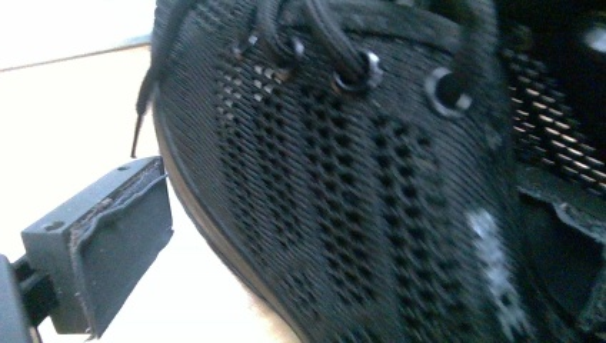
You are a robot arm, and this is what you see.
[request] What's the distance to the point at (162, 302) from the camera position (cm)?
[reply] Around 11.2 cm.
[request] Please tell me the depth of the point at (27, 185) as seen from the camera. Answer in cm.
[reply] Around 12.4 cm.
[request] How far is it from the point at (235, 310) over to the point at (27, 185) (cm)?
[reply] Around 9.8 cm.
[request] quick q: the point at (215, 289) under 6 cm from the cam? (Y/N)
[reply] N.
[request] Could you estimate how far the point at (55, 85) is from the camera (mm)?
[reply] Around 148 mm.
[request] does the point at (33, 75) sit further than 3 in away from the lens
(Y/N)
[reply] Y.
